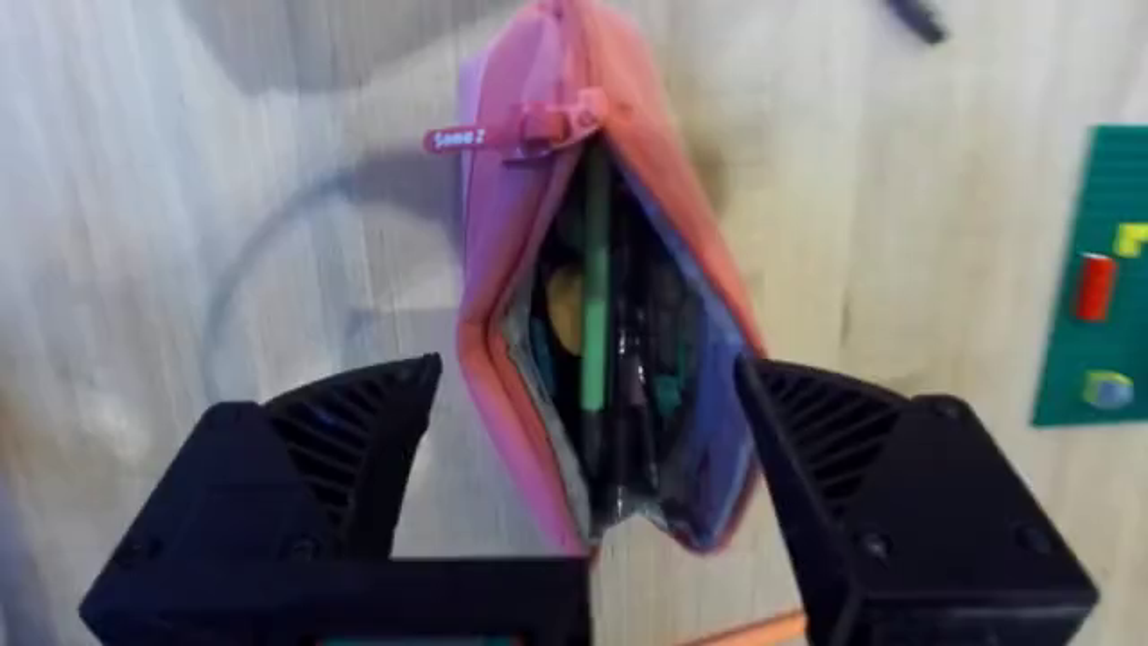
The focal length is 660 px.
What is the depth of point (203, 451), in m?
0.132
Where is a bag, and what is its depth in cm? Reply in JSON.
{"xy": [592, 305], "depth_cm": 26.4}
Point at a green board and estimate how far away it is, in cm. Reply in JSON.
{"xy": [1089, 194], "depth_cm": 32.7}
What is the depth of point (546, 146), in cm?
19.7
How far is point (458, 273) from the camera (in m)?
0.298
